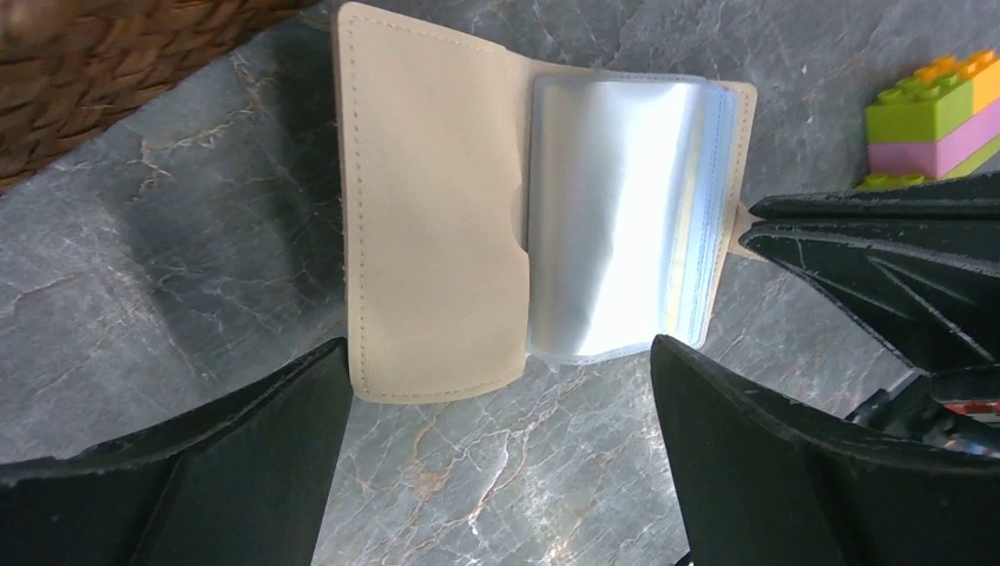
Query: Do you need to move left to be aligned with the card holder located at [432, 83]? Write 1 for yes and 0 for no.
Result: 1
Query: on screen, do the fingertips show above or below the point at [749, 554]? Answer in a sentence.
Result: In the photo, the fingertips are above the point at [749, 554].
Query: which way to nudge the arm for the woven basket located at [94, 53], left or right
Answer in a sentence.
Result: To reach the woven basket located at [94, 53], the hand has to go left.
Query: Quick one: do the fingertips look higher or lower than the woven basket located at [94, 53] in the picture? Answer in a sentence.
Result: The fingertips are lower in the picture.
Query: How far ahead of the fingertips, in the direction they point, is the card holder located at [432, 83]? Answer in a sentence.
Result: Projected onto the approach axis, the distance from the fingertips to the card holder located at [432, 83] comes to 43 millimetres.
